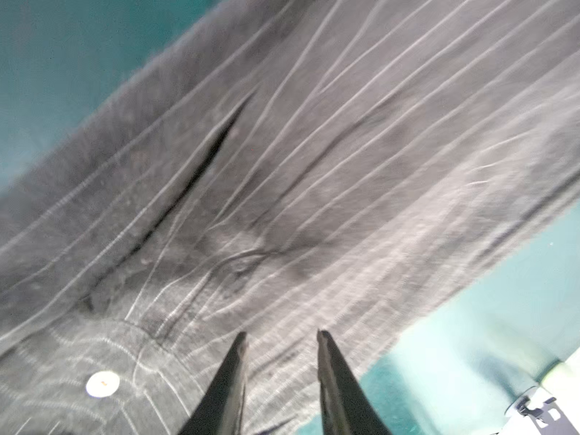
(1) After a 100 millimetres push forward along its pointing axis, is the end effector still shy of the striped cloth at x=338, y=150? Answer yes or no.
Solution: No.
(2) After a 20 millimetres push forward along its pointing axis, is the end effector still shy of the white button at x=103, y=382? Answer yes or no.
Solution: No.
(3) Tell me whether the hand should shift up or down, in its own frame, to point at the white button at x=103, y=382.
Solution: For pointing at the white button at x=103, y=382, the required vertical shift in gripper coordinates is down.
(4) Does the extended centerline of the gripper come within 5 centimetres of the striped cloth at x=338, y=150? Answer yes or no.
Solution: No.
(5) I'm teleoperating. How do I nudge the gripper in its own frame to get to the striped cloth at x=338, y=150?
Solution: Move the gripper 25 millimetres right, 63 millimetres up and 43 millimetres forward.
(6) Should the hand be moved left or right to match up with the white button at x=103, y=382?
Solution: The white button at x=103, y=382? left.
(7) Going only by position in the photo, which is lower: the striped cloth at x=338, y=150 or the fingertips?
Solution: The fingertips are lower in the photo.
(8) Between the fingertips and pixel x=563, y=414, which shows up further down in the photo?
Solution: In the photo, pixel x=563, y=414 appears further down.
